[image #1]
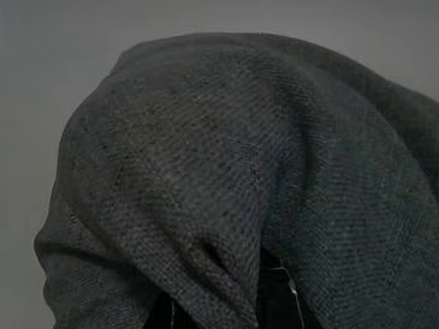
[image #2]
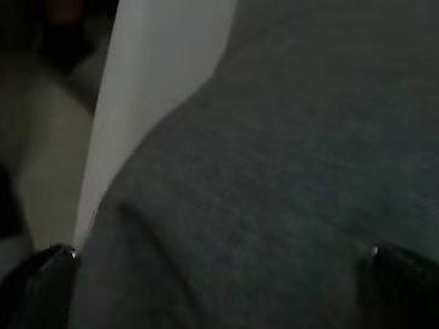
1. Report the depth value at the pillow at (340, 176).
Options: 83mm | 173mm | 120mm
120mm
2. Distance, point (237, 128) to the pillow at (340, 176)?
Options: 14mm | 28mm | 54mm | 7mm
28mm
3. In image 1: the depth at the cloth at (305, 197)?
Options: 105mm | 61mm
105mm
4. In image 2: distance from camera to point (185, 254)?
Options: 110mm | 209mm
110mm
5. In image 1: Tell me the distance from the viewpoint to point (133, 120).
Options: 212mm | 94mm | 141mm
94mm
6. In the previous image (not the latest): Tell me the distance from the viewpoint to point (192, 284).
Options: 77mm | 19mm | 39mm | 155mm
77mm
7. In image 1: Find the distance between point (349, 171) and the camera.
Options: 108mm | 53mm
108mm
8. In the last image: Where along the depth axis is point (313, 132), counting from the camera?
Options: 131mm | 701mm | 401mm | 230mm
131mm
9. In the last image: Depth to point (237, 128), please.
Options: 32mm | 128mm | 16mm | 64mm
128mm
